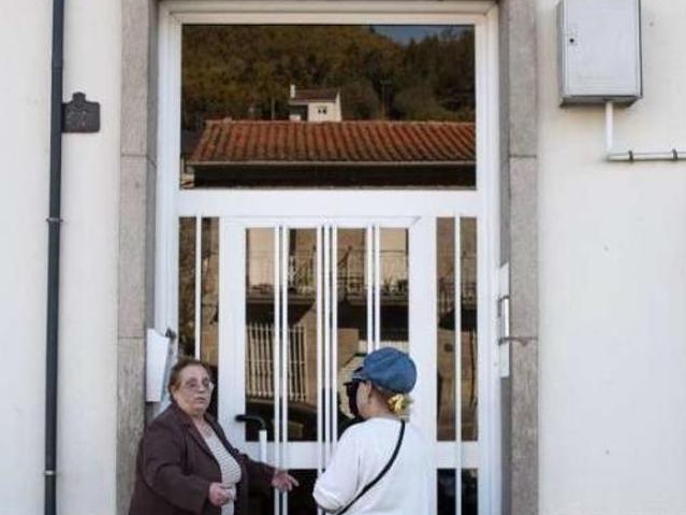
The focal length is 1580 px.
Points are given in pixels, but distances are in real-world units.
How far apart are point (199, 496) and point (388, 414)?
0.87 meters

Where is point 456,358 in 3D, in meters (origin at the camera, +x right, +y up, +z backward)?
(0.50, -0.45, -6.97)

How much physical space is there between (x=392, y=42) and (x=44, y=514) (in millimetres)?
2582

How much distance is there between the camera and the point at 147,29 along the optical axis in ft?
22.1

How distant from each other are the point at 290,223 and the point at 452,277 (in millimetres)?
760

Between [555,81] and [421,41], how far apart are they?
2.31 ft

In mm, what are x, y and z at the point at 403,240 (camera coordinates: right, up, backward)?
(267, 76, -7013)

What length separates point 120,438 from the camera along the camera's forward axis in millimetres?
6569

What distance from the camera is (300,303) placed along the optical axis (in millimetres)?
6974

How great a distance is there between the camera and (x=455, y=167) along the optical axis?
23.2 ft

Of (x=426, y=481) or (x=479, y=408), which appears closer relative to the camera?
(x=426, y=481)

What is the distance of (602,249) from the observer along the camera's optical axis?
22.0 feet

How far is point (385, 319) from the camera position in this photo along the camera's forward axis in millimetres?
6976

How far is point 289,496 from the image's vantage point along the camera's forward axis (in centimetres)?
693

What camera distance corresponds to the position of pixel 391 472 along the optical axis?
5.44m

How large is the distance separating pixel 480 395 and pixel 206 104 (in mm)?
1784

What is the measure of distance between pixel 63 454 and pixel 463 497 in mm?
1747

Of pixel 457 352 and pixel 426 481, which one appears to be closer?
pixel 426 481

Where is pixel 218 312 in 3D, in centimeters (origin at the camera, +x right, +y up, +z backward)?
(-55, -24, -698)

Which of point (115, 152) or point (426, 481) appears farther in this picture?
point (115, 152)

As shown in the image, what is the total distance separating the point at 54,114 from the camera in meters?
6.68
